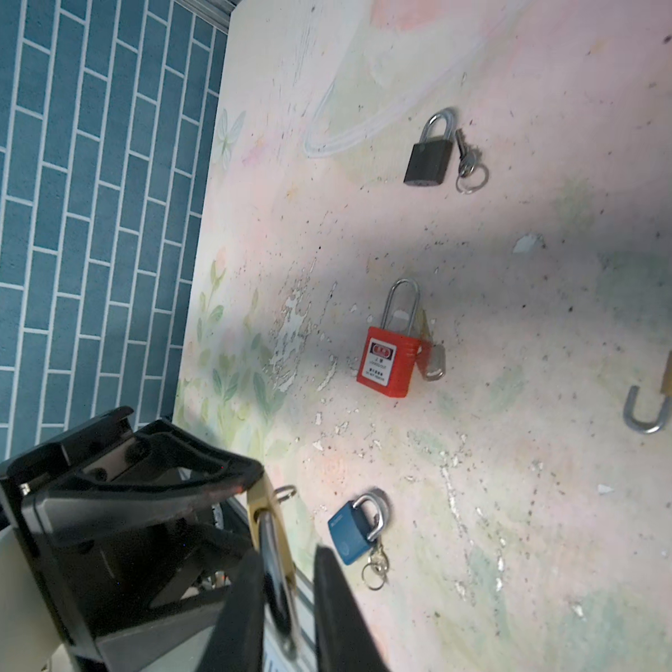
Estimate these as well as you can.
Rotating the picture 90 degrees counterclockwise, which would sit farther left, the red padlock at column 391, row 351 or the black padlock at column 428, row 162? the black padlock
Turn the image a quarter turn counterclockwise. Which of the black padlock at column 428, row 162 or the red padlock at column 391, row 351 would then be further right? the red padlock
